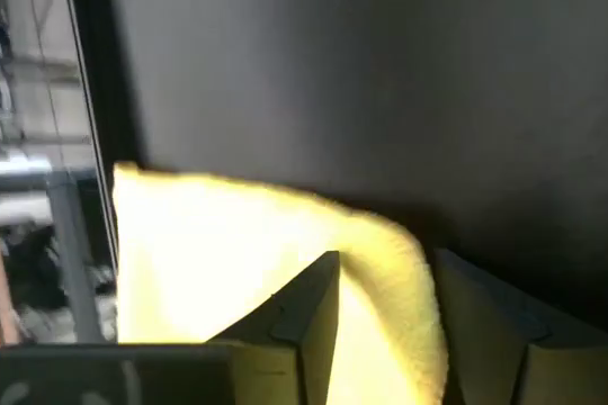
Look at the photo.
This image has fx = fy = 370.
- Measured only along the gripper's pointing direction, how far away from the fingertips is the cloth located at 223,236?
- 5.6 centimeters
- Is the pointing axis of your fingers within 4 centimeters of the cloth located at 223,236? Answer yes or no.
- no
